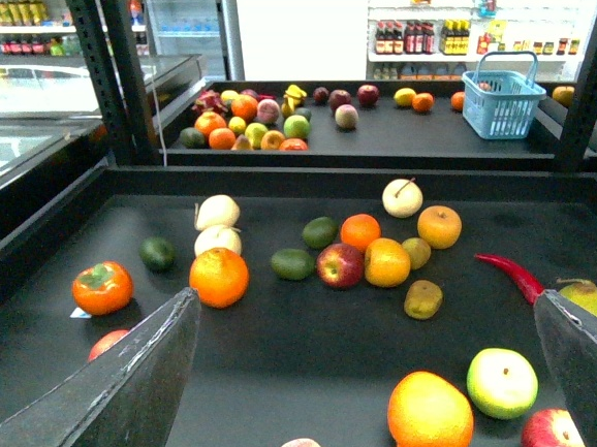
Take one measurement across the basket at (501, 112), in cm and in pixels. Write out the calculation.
Physical size ≈ 29.3 cm
Endpoints: (465, 95), (544, 95)
Size in the image = 544 − 465 = 79 px
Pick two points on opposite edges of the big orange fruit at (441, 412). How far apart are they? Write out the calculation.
Physical size ≈ 9.4 cm
Endpoints: (387, 412), (471, 412)
Size in the image = 471 − 387 = 84 px
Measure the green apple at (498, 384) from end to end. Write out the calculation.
Physical size ≈ 8.5 cm
Endpoints: (467, 384), (537, 384)
Size in the image = 537 − 467 = 70 px
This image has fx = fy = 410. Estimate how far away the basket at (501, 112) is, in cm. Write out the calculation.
Depth = focal length × physical size / size in the image = 410 × 29.3 / 79 = 152.1 cm
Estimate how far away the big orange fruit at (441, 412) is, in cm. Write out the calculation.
Depth = focal length × physical size / size in the image = 410 × 9.4 / 84 = 45.9 cm
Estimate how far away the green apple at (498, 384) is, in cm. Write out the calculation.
Depth = focal length × physical size / size in the image = 410 × 8.5 / 70 = 49.8 cm
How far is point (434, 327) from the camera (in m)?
0.665
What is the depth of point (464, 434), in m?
0.447
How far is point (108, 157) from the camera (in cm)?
107.9
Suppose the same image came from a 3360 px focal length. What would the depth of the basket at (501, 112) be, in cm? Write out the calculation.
Depth = focal length × physical size / size in the image = 3360 × 29.3 / 79 = 1246.2 cm
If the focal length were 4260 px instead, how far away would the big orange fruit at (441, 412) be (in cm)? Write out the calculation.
Depth = focal length × physical size / size in the image = 4260 × 9.4 / 84 = 476.7 cm
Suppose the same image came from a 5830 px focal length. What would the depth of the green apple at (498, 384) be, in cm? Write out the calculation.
Depth = focal length × physical size / size in the image = 5830 × 8.5 / 70 = 707.9 cm
